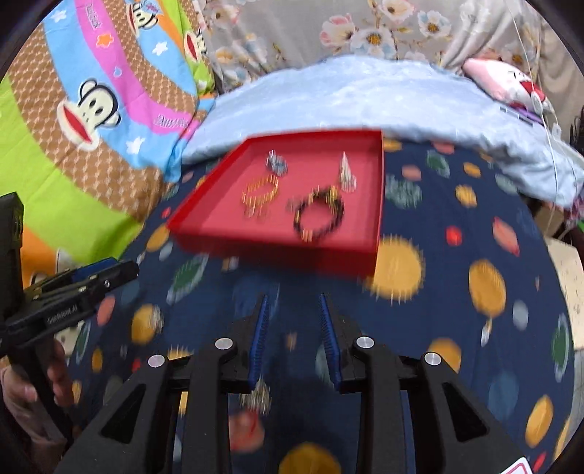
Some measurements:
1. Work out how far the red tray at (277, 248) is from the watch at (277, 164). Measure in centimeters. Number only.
20
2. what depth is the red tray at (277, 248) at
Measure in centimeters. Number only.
20
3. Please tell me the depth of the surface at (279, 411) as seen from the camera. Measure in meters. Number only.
0.14
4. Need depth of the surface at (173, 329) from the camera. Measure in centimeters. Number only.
21
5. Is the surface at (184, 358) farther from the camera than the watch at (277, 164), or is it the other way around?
watch at (277, 164)
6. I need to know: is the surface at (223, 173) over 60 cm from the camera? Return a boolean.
False
